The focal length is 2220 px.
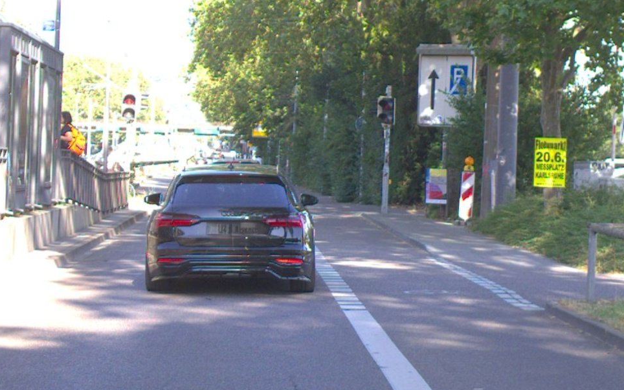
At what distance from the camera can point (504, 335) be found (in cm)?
1870

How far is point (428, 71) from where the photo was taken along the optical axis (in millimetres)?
64799

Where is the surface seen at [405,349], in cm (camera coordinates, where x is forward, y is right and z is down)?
(1722, 72, 119)

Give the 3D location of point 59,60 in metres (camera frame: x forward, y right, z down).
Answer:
(33.67, -3.85, -2.04)

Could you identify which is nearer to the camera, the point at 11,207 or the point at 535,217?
the point at 11,207

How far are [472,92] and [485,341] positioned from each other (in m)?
37.0

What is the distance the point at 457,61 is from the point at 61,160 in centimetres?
2191

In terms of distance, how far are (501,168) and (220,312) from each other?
111 feet

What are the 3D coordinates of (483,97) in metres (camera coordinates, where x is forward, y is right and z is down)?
(54.48, 4.20, -2.37)

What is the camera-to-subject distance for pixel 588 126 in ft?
168

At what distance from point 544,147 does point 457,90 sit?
4423 millimetres

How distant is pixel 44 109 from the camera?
31790 millimetres

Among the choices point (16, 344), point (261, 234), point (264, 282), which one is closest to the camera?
point (16, 344)

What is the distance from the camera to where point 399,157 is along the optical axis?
69642 millimetres

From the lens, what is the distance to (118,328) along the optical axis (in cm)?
1884

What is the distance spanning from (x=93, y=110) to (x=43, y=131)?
8.96 metres

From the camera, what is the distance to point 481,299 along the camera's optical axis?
2338 centimetres

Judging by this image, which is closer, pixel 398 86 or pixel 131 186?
pixel 131 186

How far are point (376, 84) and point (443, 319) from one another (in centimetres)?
5101

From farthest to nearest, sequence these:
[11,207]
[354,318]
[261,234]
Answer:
[11,207] > [261,234] > [354,318]

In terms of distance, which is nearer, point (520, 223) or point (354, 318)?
point (354, 318)

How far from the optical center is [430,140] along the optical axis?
66398 millimetres

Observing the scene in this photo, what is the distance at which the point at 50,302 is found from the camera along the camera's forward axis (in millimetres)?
21917
